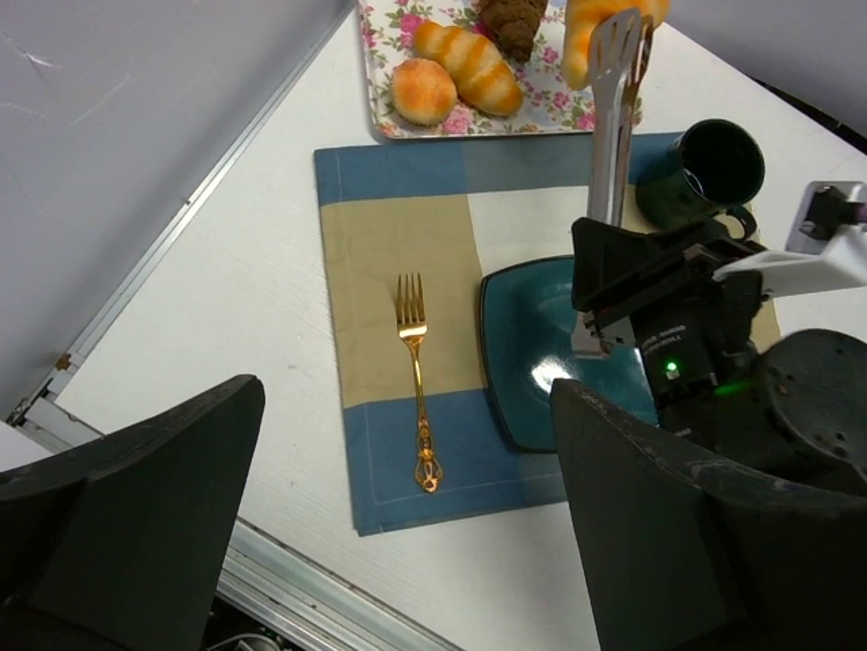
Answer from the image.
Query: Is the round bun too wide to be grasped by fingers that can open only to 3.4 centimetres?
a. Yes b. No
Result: a.
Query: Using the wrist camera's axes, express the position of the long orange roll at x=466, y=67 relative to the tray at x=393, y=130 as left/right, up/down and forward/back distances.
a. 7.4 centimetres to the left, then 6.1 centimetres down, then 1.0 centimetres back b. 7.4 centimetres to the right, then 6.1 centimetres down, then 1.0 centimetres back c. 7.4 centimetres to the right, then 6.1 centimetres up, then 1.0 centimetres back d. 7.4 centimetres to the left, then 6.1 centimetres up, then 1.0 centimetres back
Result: c.
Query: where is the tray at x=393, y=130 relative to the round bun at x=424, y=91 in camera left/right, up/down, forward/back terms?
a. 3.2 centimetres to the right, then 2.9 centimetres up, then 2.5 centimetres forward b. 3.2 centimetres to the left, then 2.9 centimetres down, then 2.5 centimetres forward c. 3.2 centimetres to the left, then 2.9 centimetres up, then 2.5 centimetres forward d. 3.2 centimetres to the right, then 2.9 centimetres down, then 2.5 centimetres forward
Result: b.
